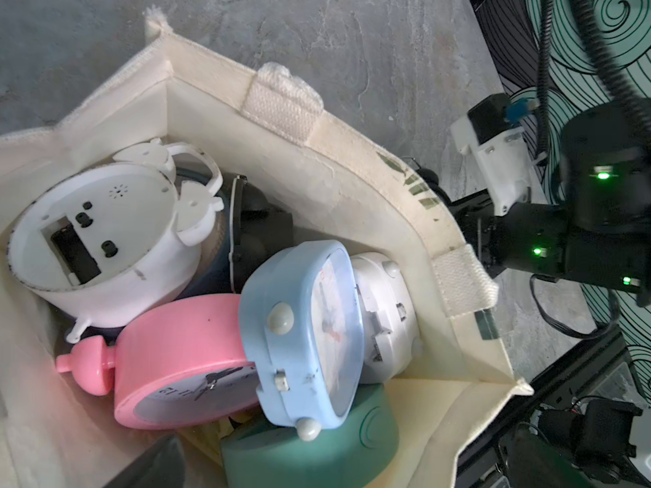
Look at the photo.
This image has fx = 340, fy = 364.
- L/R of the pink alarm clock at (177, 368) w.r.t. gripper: left
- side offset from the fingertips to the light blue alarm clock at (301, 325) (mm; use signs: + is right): -22
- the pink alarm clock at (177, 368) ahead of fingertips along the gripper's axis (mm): 69
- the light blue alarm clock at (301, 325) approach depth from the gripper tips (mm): 69
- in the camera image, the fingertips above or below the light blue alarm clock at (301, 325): below
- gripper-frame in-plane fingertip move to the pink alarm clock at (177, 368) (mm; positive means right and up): (-88, -42)
